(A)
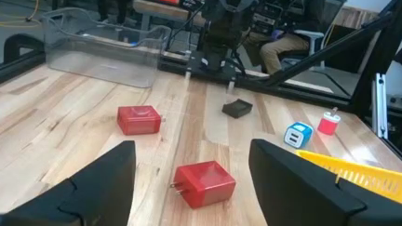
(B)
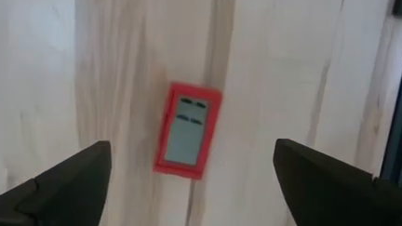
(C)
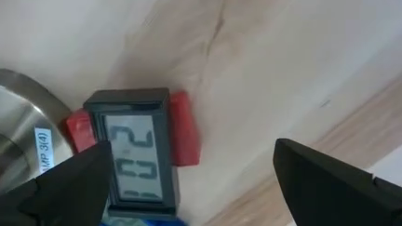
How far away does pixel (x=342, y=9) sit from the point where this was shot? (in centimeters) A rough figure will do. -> The distance from the camera to pixel (x=342, y=9) comes out to 13 cm.
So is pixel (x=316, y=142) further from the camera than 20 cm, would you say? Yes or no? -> no
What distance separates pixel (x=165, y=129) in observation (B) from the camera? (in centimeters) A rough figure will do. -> The range from the camera to pixel (x=165, y=129) in observation (B) is 21 cm.
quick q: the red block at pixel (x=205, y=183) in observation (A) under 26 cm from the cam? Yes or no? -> no
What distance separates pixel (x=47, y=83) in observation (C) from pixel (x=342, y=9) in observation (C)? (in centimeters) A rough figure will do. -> Measured point to point, pixel (x=47, y=83) in observation (C) and pixel (x=342, y=9) in observation (C) are 15 cm apart.
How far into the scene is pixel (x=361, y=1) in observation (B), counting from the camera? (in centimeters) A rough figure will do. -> The estimated depth of pixel (x=361, y=1) in observation (B) from the camera is 22 cm.
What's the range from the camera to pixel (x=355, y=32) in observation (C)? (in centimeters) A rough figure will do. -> From where the picture was taken, pixel (x=355, y=32) in observation (C) is about 13 cm away.
